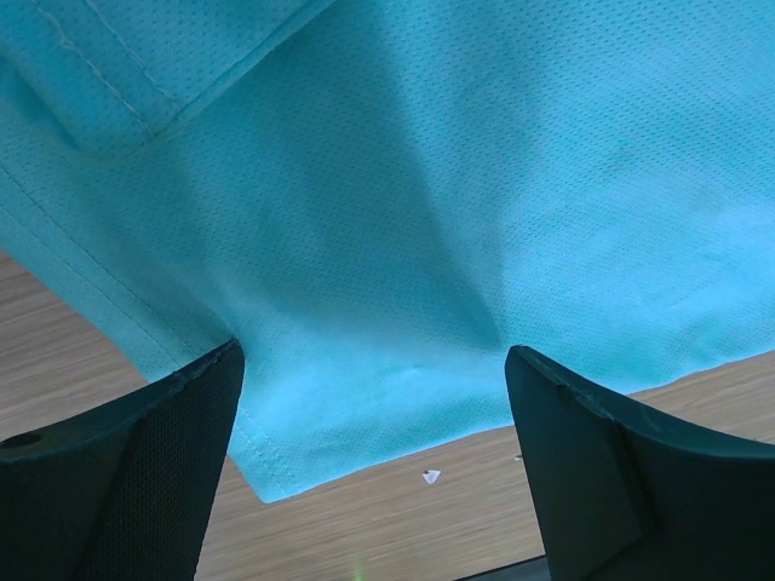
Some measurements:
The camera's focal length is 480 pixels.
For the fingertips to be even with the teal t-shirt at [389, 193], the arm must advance 1.6 centimetres.
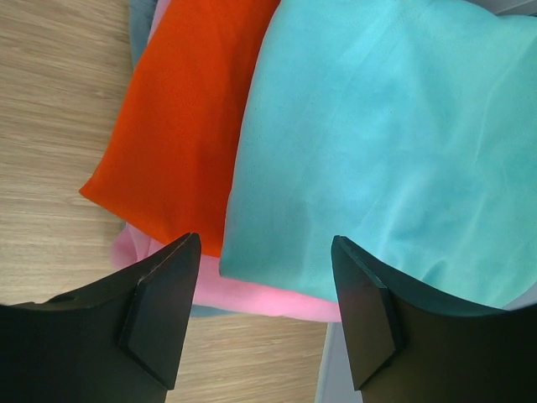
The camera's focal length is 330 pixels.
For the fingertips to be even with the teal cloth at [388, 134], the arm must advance 7.7 centimetres.
